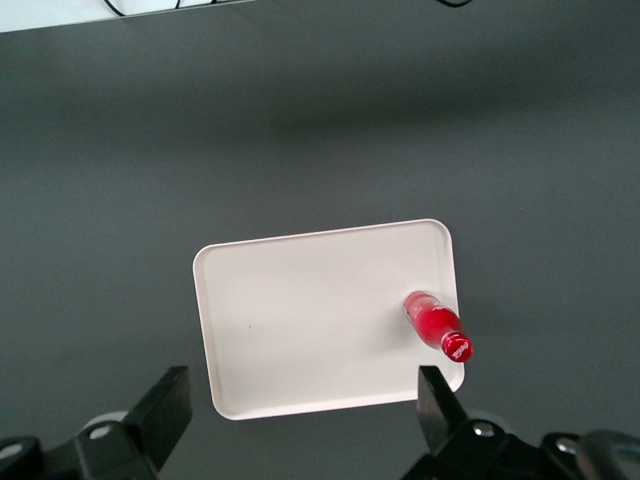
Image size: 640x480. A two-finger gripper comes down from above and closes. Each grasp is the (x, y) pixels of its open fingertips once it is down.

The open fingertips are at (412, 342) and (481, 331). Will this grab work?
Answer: Yes

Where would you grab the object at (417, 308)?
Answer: [[427, 366], [463, 302]]

